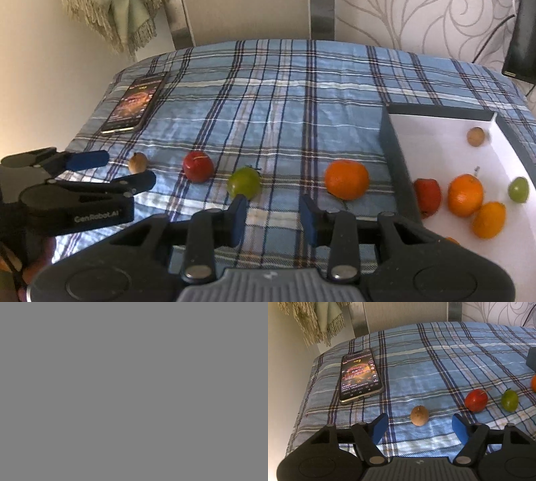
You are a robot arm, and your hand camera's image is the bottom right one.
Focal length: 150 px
**Which is closer to the camera if you compare the phone near (360,381) and the brown fruit near (419,415)?**
brown fruit

**With the gripper opened to 0.4 inches, will the brown fruit near (419,415) fit between the fingers?**
no

**Estimate, in the real 3D scene, the distance from the phone near (360,381) to the bed near (440,361). Report lengths in inches.**
6.2

**So how far away from us is the bed near (440,361) in this picture? Report lengths in inches.**
11.3

